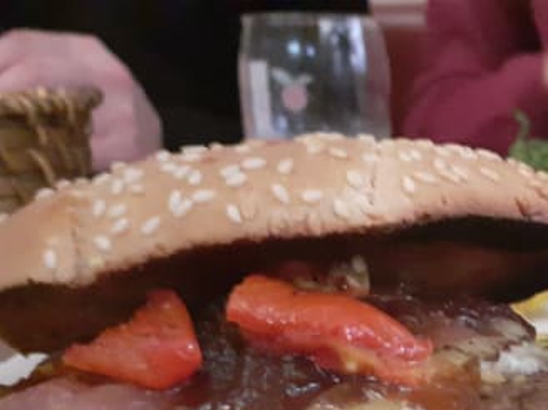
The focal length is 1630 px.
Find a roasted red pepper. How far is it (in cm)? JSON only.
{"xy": [327, 330], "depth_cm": 30.5}
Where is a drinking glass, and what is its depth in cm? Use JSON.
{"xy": [312, 76], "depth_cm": 74.4}
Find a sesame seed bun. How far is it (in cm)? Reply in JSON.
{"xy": [267, 230], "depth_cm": 30.6}
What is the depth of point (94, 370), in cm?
31.0
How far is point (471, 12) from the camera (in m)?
0.962
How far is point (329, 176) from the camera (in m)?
0.311
